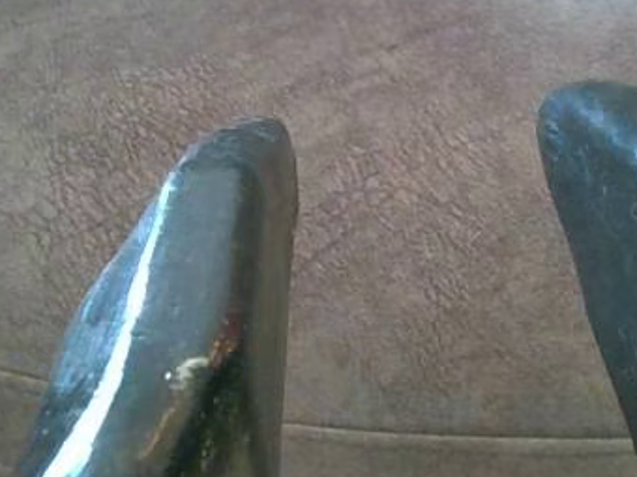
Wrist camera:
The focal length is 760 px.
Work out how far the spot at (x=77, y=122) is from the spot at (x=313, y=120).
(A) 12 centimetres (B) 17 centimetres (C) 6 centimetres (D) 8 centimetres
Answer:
(D) 8 centimetres
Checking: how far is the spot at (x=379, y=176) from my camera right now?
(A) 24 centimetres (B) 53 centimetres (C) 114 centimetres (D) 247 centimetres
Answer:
(A) 24 centimetres
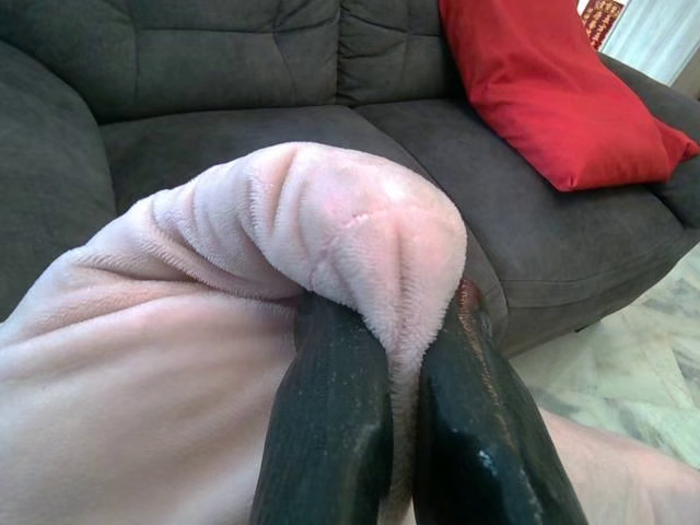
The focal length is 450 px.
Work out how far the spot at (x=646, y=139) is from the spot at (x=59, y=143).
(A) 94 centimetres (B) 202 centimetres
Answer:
(A) 94 centimetres
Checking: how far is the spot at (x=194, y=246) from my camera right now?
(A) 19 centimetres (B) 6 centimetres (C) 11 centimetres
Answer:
(C) 11 centimetres
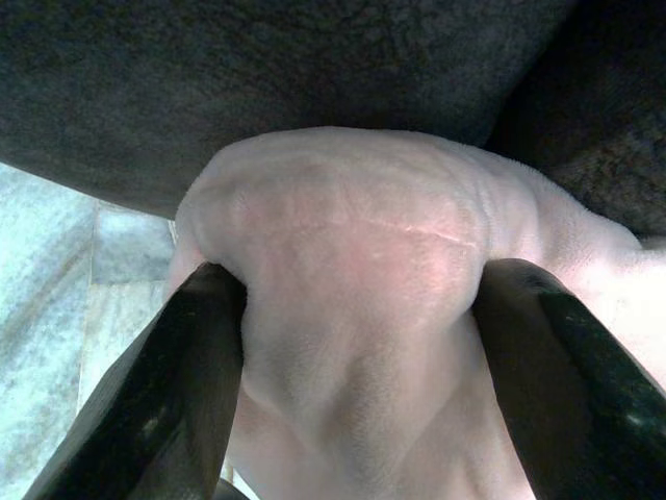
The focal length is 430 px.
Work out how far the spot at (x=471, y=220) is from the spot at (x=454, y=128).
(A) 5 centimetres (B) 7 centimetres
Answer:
(A) 5 centimetres
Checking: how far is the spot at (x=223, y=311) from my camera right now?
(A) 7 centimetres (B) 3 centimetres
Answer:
(A) 7 centimetres
